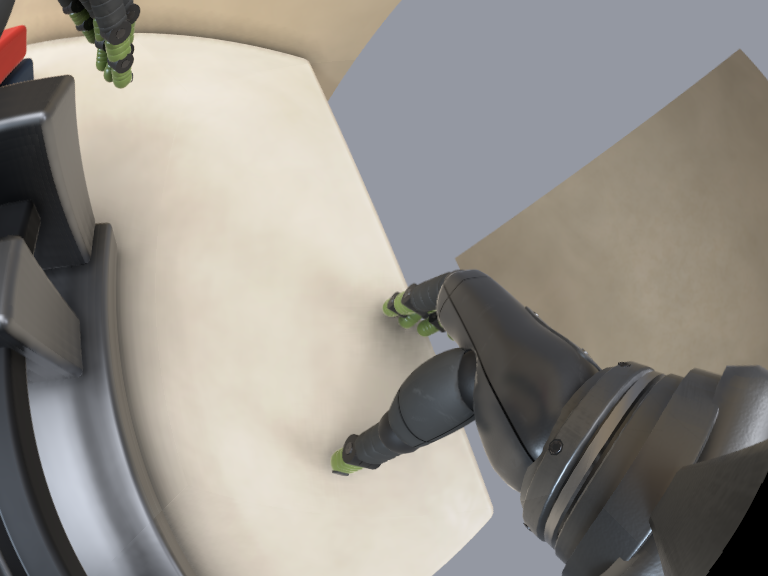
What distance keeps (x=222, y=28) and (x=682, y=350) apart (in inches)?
81.73

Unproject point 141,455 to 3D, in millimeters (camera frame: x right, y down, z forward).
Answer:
(-125, 87, 95)

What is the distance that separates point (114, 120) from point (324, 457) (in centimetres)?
32.5

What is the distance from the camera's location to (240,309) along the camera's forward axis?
16.8 centimetres

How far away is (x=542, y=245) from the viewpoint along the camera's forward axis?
1560 mm

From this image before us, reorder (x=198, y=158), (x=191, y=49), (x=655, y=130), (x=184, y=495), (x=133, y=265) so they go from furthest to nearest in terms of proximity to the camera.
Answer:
(x=655, y=130)
(x=191, y=49)
(x=198, y=158)
(x=133, y=265)
(x=184, y=495)

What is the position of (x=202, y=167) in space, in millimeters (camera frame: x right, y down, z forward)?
(-147, -98, 190)

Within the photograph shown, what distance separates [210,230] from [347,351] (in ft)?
0.427

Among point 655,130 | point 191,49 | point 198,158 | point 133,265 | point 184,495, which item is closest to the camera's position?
point 184,495

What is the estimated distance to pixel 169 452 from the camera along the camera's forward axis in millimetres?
106

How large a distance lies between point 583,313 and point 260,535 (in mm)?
1770

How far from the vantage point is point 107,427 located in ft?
0.246

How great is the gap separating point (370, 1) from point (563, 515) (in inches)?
23.42

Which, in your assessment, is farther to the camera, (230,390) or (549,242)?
(549,242)

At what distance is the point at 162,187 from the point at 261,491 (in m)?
0.214

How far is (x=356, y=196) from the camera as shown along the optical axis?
0.926 feet

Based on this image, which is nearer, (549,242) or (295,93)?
(295,93)

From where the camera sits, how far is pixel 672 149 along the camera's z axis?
85.5 cm

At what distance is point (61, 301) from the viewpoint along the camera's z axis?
0.063 m

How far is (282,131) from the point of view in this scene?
26.3cm

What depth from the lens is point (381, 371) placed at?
8.24 inches

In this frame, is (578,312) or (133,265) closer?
(133,265)

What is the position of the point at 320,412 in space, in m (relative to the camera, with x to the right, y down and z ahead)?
(-0.040, 0.078, 0.169)
